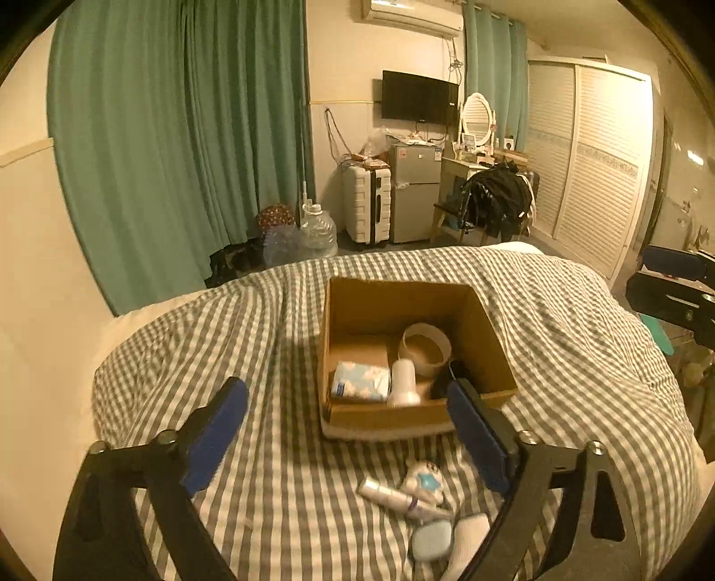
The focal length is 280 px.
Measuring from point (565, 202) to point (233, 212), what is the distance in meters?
3.060

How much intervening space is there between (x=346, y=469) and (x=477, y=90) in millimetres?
2865

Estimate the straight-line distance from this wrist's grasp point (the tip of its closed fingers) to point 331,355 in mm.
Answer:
275

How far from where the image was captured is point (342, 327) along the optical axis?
422 millimetres

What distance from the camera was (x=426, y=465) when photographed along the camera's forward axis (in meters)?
0.278

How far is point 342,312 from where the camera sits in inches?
15.74

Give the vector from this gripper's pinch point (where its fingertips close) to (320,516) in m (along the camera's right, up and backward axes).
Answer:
(-0.026, -0.169, -0.079)

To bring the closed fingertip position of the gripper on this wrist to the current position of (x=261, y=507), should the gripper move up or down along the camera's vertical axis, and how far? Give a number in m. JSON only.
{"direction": "down", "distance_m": 0.148}

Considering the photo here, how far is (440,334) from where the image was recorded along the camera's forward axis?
0.413 metres

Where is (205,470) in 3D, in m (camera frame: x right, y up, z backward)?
(-0.046, -0.054, -0.070)

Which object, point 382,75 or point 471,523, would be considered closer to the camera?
point 471,523

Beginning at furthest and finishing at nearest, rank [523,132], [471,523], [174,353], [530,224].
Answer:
1. [523,132]
2. [530,224]
3. [174,353]
4. [471,523]

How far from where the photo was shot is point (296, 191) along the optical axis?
215.3cm

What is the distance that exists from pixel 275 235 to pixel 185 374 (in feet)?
5.678

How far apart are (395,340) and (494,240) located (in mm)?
1422

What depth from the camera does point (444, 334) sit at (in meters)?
0.409

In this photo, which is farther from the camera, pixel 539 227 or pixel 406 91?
pixel 539 227

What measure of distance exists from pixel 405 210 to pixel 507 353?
177.9 cm

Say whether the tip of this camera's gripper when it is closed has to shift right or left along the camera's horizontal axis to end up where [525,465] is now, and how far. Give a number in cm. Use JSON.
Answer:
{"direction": "right", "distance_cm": 5.0}

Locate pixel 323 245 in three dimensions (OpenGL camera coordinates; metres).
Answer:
(-0.148, 0.387, -1.718)

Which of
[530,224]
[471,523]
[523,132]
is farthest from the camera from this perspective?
[523,132]

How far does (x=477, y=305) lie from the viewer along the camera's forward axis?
0.361 m

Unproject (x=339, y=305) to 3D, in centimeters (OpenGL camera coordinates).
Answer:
(-1.0, 0.2, -39.0)

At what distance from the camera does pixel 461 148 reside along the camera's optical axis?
195.1 cm

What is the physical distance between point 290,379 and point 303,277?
0.893 feet

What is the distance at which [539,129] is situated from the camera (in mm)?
1855

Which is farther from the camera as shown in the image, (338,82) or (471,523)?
(338,82)
